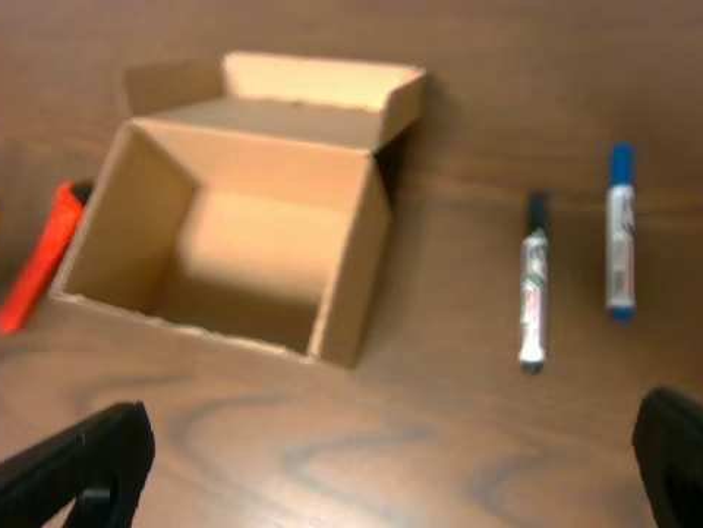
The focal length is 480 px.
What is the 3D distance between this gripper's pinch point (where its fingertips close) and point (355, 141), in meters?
0.26

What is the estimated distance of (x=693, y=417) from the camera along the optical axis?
0.247ft

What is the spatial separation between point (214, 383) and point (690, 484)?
1.180 feet

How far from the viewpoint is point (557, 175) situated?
1.239 ft

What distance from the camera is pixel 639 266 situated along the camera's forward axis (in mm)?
343

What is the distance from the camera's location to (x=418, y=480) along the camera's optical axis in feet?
1.10

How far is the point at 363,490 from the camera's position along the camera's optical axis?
0.34 meters

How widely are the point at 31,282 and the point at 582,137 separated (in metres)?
0.50

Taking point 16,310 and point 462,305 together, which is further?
point 16,310

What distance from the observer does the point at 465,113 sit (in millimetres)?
412

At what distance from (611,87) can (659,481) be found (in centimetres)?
39.6

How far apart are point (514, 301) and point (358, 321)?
0.12 meters

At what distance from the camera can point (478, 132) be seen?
403mm

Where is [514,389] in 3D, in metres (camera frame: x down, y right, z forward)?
(0.091, 0.119, 0.338)

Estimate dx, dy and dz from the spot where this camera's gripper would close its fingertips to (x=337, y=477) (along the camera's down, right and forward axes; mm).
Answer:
(122, -14, 254)

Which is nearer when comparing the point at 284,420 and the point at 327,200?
the point at 284,420

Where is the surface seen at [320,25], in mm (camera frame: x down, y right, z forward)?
(-237, -31, 473)

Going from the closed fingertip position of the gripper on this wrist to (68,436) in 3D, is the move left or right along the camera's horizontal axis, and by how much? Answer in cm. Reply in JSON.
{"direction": "left", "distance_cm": 5.0}

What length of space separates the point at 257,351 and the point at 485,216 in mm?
215

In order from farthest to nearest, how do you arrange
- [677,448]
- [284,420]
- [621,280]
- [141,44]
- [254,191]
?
[141,44] → [254,191] → [284,420] → [621,280] → [677,448]

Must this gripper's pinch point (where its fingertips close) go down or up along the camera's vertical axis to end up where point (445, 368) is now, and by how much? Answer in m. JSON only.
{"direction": "down", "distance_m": 0.044}

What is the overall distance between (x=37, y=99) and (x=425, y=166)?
0.43 m

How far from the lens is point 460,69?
1.395ft

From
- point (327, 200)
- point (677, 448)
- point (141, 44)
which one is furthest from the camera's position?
point (141, 44)

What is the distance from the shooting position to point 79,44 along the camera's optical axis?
53.6 centimetres

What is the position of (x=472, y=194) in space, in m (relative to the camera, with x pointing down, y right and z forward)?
(-0.058, 0.100, 0.389)
